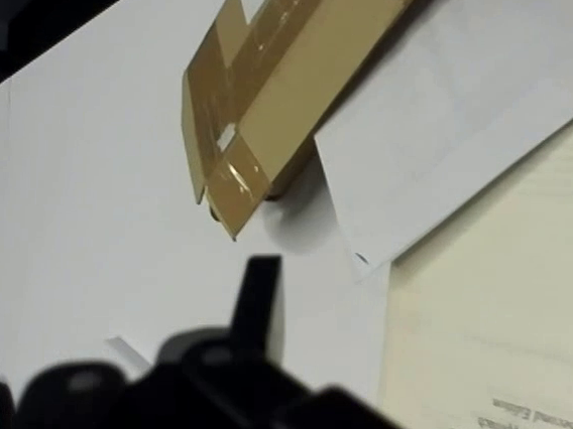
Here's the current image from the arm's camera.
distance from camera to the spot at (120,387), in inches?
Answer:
4.4 in.
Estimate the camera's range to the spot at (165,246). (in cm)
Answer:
66.1 cm.
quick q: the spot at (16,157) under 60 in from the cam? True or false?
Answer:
True.
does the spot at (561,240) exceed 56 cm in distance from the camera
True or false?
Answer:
False.
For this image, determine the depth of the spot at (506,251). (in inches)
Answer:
12.5 in.
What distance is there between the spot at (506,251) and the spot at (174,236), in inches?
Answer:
15.1 in.
